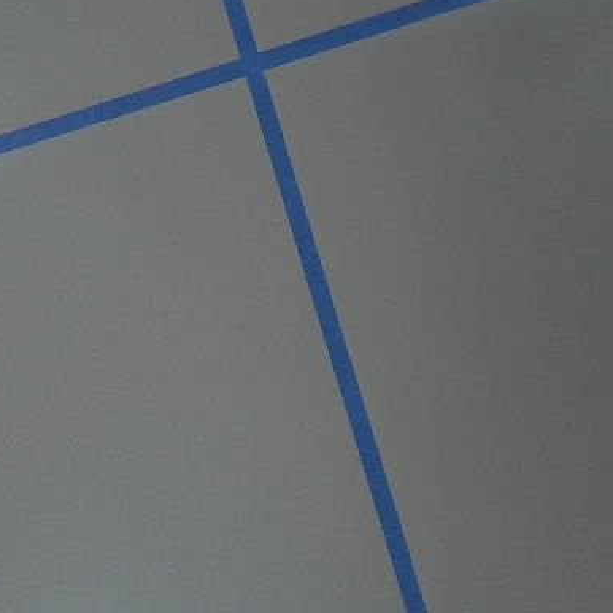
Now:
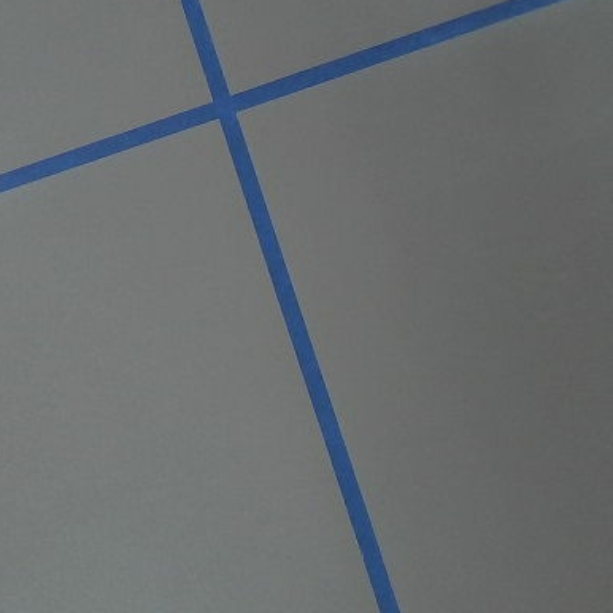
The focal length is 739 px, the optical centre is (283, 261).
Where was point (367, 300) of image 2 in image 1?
[396, 270]
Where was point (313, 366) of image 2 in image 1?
[338, 336]
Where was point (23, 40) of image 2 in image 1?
out of view
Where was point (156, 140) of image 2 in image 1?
[179, 98]
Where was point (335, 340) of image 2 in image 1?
[362, 311]
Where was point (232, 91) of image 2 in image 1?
[260, 48]
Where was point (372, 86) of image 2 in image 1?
[407, 46]
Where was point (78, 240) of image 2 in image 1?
[96, 200]
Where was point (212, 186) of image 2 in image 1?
[237, 147]
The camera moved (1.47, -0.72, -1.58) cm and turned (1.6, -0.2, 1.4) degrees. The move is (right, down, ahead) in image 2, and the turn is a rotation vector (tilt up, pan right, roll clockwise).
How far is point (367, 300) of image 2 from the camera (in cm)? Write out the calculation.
In image 1: (396, 270)
Lens distortion: small
Corrected for the turn = (396, 270) rotated by (-1.6, 0.2, -1.4) degrees = (399, 288)
Disparity in x = 399 - 367 = 32 px
Pixels from centre = 399 - 283 = 116 px
Depth = (focal length · move right - pixels from centre · move ahead) / disparity = (739 · 1.47 - 116 · (-1.58)) / 32 = (1086.33 - (-183.28)) / 32 = 1269.61 / 32 = 39.7 cm
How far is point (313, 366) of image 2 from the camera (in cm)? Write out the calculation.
In image 1: (338, 336)
Lens distortion: small
Corrected for the turn = (338, 336) rotated by (-1.6, 0.2, -1.4) degrees = (343, 356)
Disparity in x = 343 - 313 = 30 px
Pixels from centre = 343 - 283 = 60 px
Depth = (focal length · move right - pixels from centre · move ahead) / disparity = (739 · 1.47 - 60 · (-1.58)) / 30 = (1086.33 - (-94.8)) / 30 = 1181.13 / 30 = 39.4 cm
